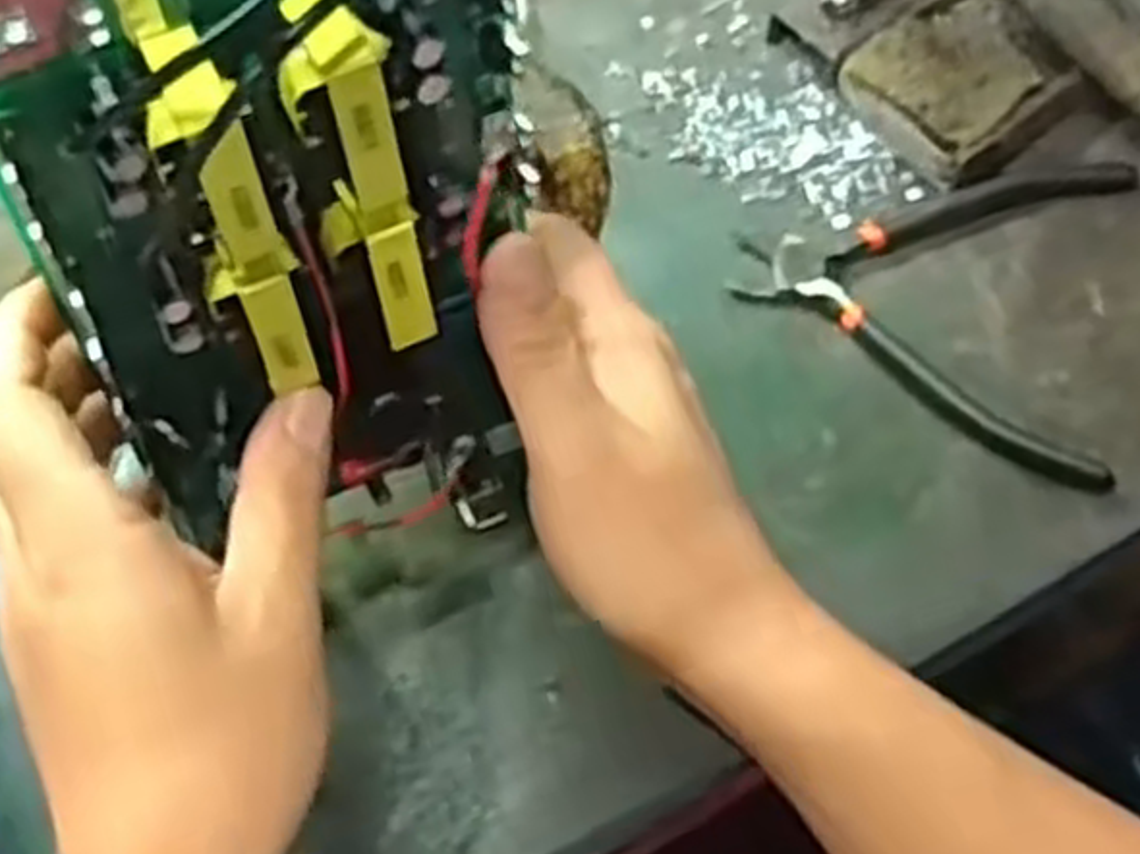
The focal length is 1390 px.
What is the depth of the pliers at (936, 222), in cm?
50.1
